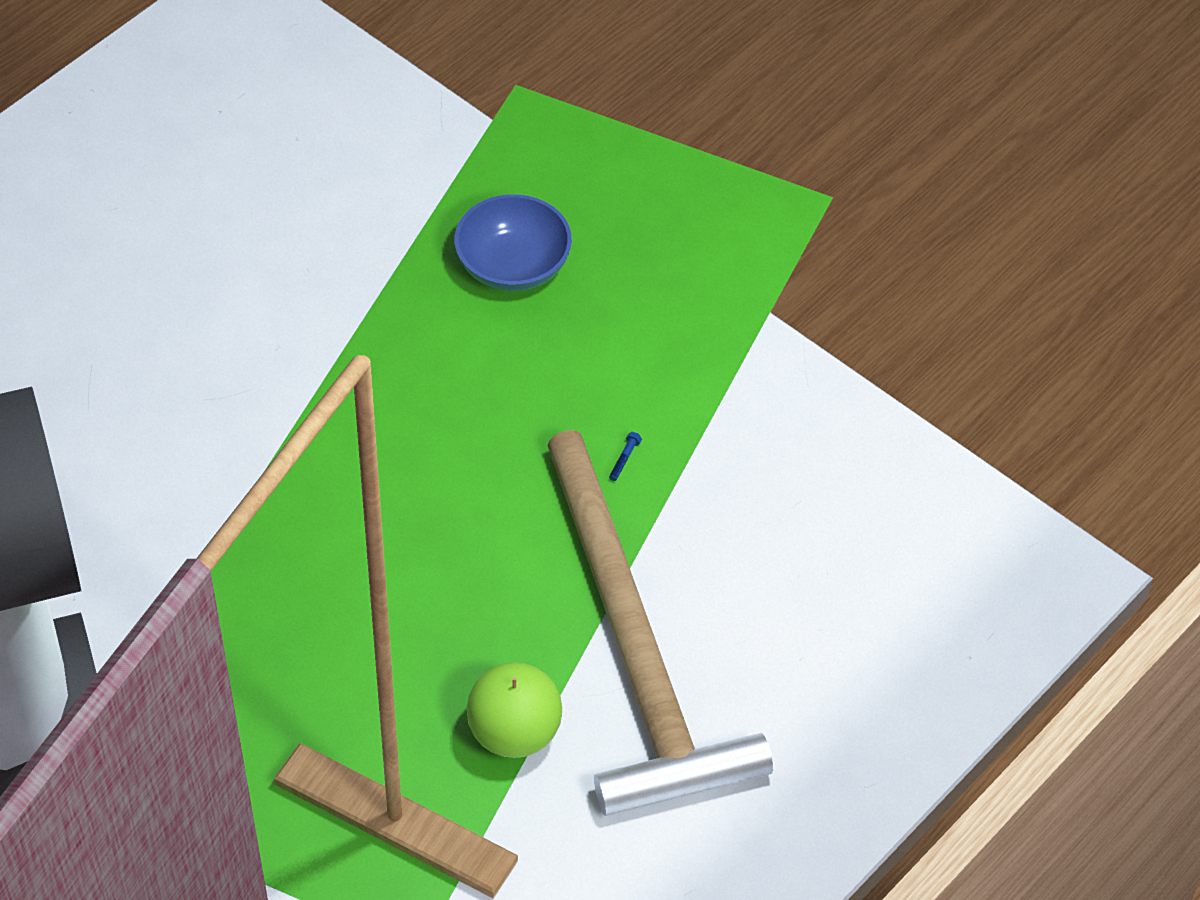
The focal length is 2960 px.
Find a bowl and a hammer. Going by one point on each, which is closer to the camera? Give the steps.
Bowl: pixel (513, 242), depth: about 212.5 cm
Hammer: pixel (643, 662), depth: about 189.5 cm
Comparison: 189.5 < 212.5
Closer: hammer
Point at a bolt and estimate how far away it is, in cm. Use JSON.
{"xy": [625, 454], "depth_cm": 201.3}
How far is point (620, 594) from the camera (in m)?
1.925
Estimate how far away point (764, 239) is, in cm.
213.7
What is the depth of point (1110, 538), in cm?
304.6
